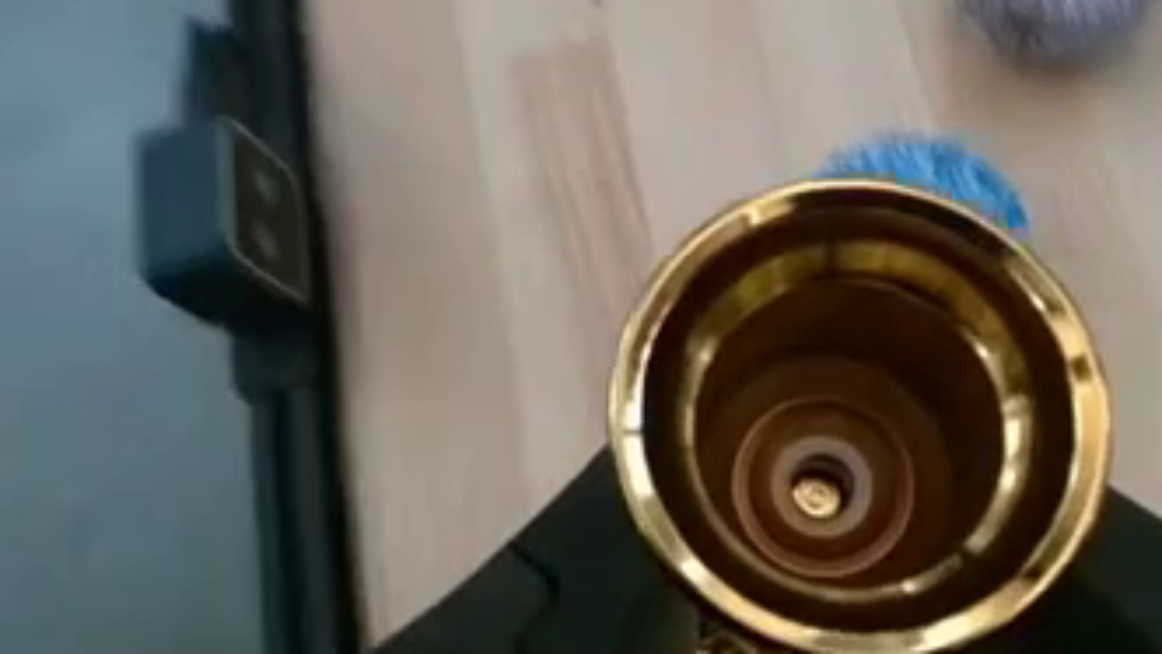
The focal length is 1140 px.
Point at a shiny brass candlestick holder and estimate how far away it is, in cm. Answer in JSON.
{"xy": [859, 417], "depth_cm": 9.0}
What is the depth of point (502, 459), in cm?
32.8
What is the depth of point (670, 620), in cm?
7.5
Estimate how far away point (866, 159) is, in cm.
30.8
